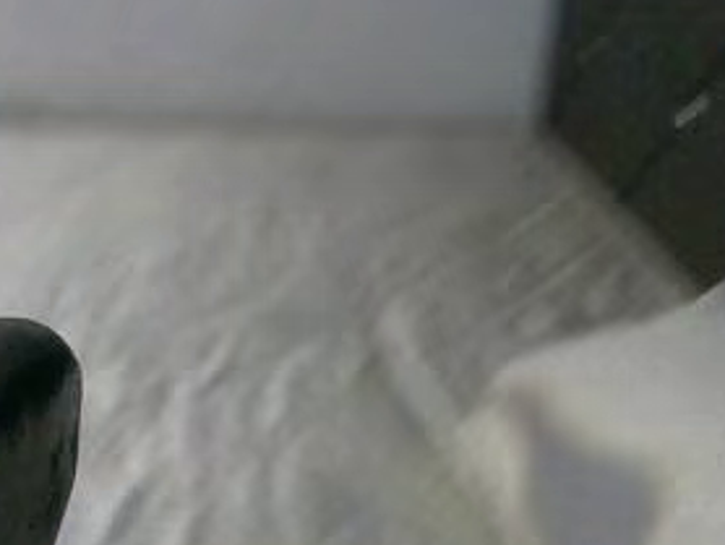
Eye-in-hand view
The z-distance from the camera to the surface at column 236, row 415 is 33 in.
The distance from the camera to the surface at column 194, row 350 minus the distance to the surface at column 658, row 541 comes out to 15 in.
The surface at column 348, row 303 sits 40 in from the camera.
Judging by eye, the surface at column 285, row 366 is 36 in from the camera.
Looking through the camera, the surface at column 298, row 348 is about 37 in away.
The depth of the surface at column 269, row 501 is 30 in.
